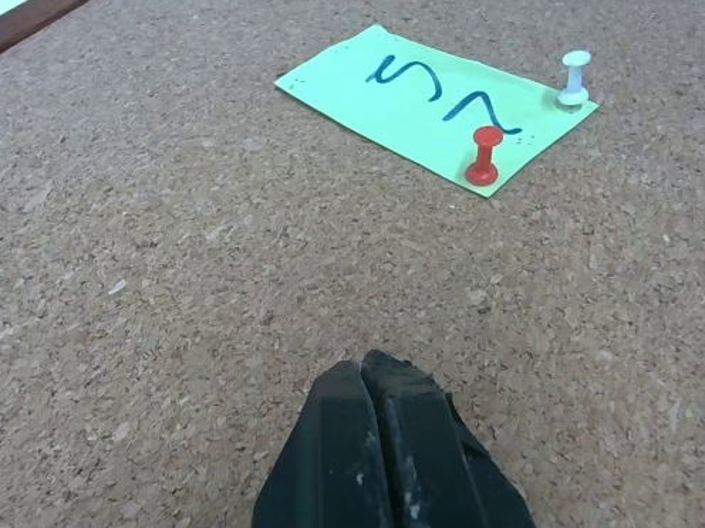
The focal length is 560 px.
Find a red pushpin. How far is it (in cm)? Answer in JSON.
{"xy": [481, 173], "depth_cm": 13.8}
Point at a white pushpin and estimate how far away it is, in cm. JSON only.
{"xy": [576, 60], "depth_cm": 14.8}
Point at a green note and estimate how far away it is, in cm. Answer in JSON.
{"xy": [421, 100], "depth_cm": 16.2}
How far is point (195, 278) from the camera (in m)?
0.125
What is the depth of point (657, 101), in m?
0.158
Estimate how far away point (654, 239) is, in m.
0.126
